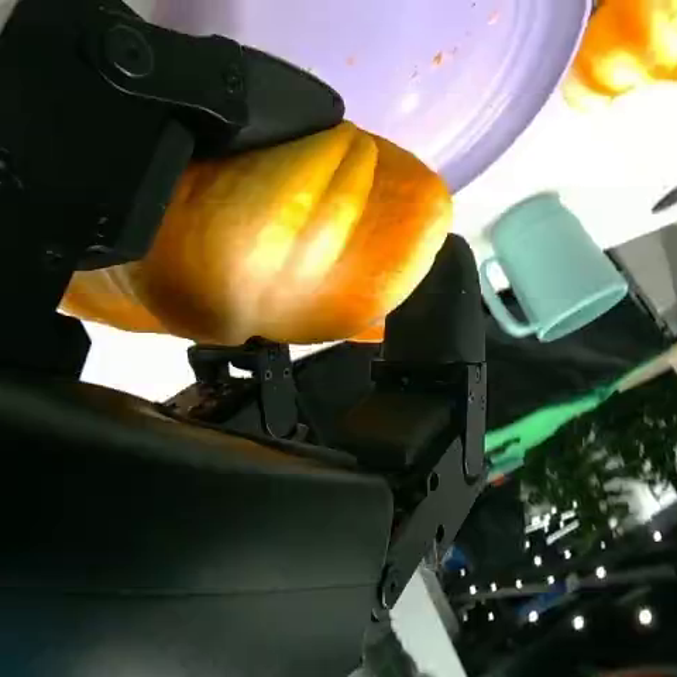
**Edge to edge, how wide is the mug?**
Approximately 9.1 cm

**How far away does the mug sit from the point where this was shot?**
Approximately 40.2 cm

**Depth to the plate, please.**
Approximately 24.3 cm

